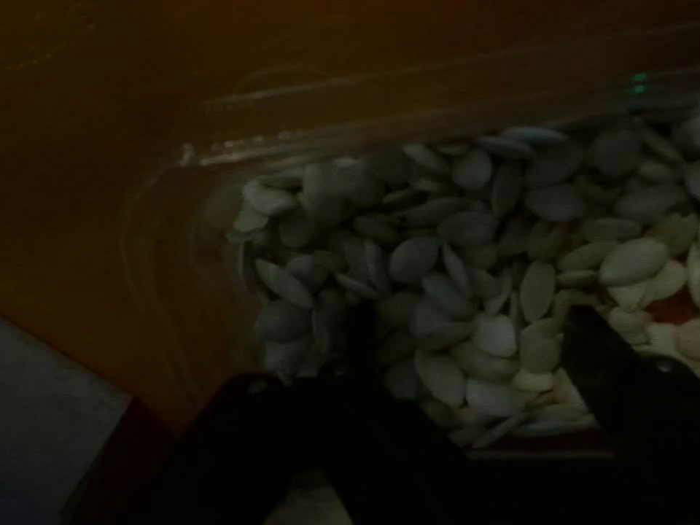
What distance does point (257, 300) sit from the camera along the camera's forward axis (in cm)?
15.8

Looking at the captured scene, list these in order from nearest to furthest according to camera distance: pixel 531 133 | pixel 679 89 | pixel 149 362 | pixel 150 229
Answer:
pixel 531 133 < pixel 679 89 < pixel 150 229 < pixel 149 362

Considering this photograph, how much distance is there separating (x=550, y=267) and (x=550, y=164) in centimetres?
3.3

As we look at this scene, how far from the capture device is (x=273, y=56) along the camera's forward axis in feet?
0.518

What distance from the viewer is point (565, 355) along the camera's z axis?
6.38 inches

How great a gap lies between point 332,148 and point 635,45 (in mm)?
94

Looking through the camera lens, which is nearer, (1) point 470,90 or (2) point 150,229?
(1) point 470,90

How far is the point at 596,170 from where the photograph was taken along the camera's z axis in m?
0.144

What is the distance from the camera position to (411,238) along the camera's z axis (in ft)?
0.504

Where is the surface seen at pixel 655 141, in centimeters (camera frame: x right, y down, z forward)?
(8.1, -3.2, 13.9)

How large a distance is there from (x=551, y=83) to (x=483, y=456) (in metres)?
0.119

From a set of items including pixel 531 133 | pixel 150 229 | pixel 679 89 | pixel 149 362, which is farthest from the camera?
pixel 149 362

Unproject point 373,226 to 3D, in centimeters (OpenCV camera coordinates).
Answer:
(0.7, -1.0, 15.2)

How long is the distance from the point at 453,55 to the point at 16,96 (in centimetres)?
13.0

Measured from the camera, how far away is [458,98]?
0.532ft

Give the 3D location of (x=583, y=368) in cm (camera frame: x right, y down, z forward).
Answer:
(6.6, 3.0, 14.8)

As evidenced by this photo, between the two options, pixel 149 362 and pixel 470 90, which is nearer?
pixel 470 90

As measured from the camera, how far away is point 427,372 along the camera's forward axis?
168mm

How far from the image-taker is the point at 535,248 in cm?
15.4

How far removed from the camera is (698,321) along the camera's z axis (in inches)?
6.19

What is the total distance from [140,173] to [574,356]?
0.147 m

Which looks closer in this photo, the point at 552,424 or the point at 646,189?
the point at 646,189

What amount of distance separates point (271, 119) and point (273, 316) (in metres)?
0.060
